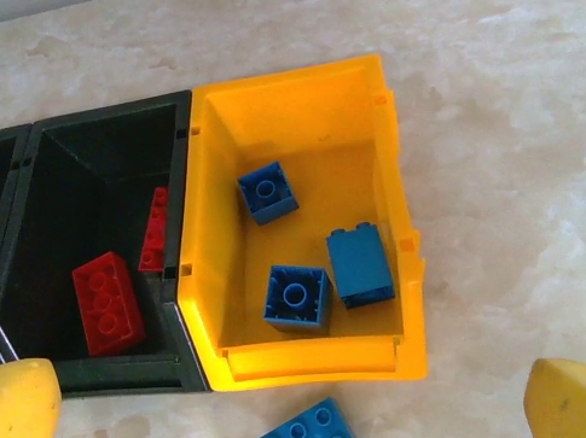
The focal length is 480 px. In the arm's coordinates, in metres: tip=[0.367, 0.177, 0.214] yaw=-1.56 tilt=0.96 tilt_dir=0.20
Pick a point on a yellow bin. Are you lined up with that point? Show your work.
Yellow bin: pixel (314, 362)
Where the gripper would land if lowered straight down: (386, 426)
Offset right in the image ≈ -0.032 m
Offset up in the image ≈ 0.030 m
Image right, in the arm's axes = (cos(yaw), sin(yaw)) = (cos(-1.56), sin(-1.56)) = (0.011, -1.000)
Image up, in the arm's axes = (-sin(yaw), cos(yaw)) = (1.000, 0.011)
Move = offset right × image right + offset up × image up = -0.032 × (0.011, -1.000) + 0.030 × (1.000, 0.011) = (0.030, 0.032) m
New position = tip + move = (0.367, 0.177) + (0.030, 0.032) = (0.397, 0.209) m
Length of the move = √(0.030² + 0.032²) = 0.044 m
Lined up (within 0.02 m)? 0.044 ≥ 0.02, so no
